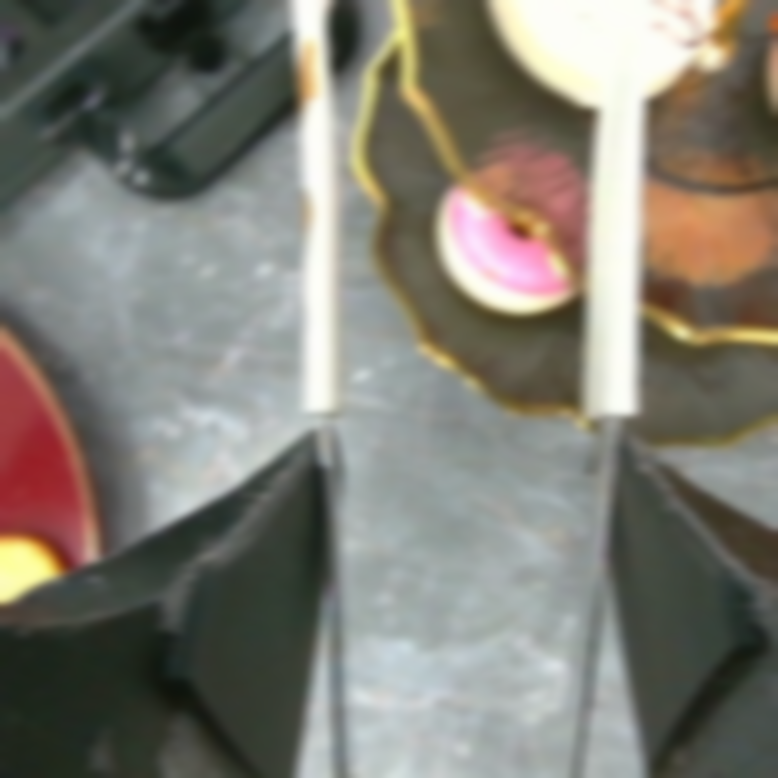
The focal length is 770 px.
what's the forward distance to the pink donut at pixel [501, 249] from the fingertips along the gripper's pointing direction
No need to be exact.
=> About 15cm.
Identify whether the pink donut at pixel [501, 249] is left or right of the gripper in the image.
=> Right.
